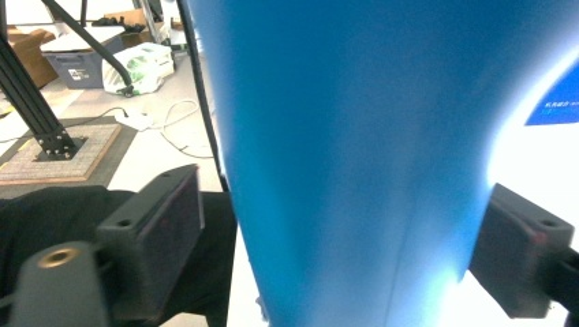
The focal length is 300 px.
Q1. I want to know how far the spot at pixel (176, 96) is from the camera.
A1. That's 2.281 metres.

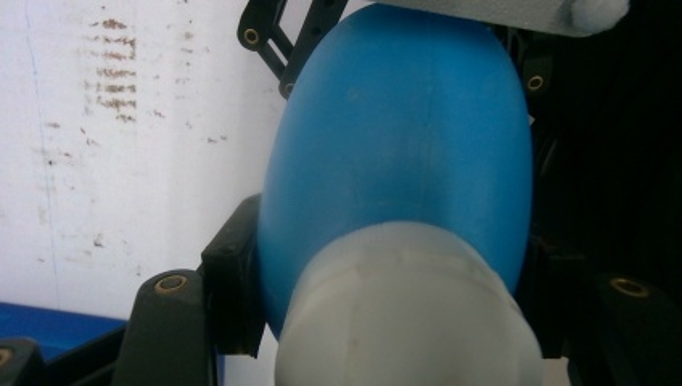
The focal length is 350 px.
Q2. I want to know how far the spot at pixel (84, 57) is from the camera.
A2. That's 0.272 metres.

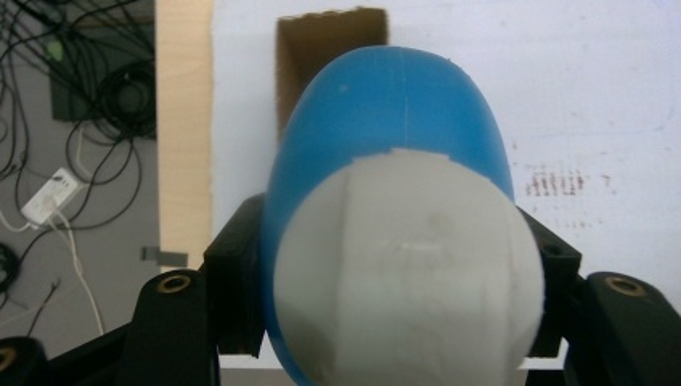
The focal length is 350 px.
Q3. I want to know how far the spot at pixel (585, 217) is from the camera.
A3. That's 0.458 metres.

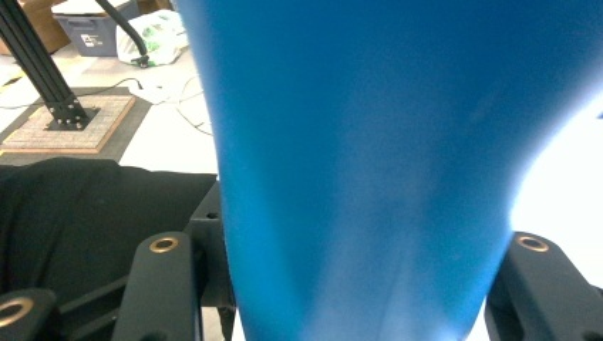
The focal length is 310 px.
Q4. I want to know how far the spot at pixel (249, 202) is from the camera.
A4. That's 0.052 metres.

